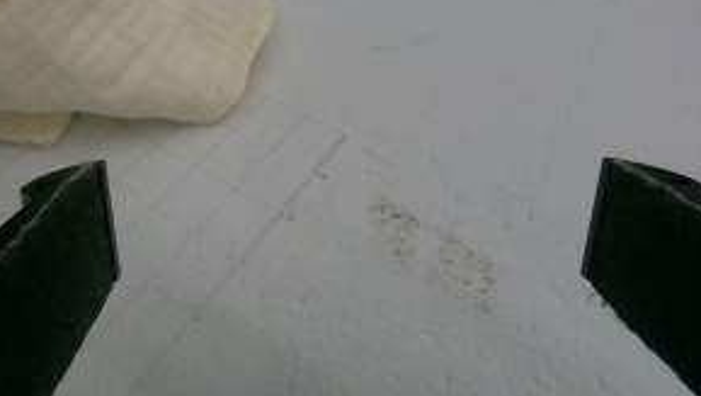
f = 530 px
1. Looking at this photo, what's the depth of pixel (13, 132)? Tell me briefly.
From the viewpoint of this photo, pixel (13, 132) is 18.9 cm away.
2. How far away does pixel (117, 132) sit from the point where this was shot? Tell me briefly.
Pixel (117, 132) sits 20.3 cm from the camera.
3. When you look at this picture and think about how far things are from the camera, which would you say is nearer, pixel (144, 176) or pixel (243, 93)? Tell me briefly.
Checking pixel (144, 176) against pixel (243, 93), the one with less depth is pixel (144, 176).
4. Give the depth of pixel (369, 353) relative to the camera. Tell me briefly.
Along the camera's viewing axis, pixel (369, 353) is 16.2 cm out.
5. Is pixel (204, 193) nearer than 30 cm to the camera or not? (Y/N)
Y
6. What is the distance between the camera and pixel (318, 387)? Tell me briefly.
From where the picture was taken, pixel (318, 387) is about 15.4 cm away.
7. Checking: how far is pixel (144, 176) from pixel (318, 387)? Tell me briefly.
The Euclidean distance from pixel (144, 176) to pixel (318, 387) measures 9.9 cm.
